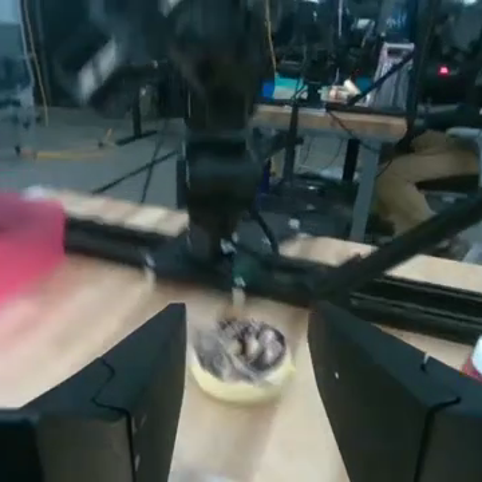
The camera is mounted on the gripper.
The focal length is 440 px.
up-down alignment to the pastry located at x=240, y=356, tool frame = down 15 cm
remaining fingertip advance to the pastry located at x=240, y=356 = 21 cm
